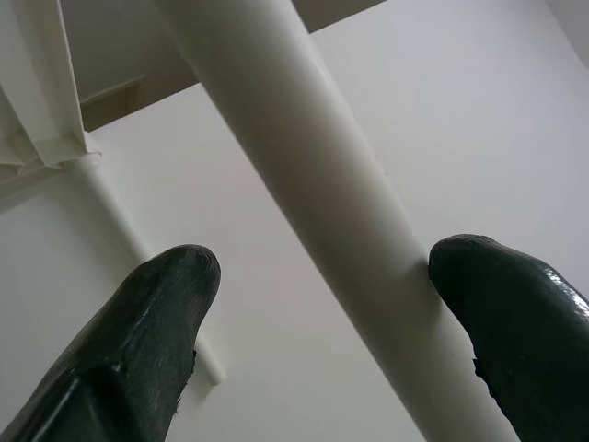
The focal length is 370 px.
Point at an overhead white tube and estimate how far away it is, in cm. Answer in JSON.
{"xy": [252, 55], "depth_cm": 7.5}
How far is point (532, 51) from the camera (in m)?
0.842
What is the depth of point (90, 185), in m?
0.540
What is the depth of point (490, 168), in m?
0.781
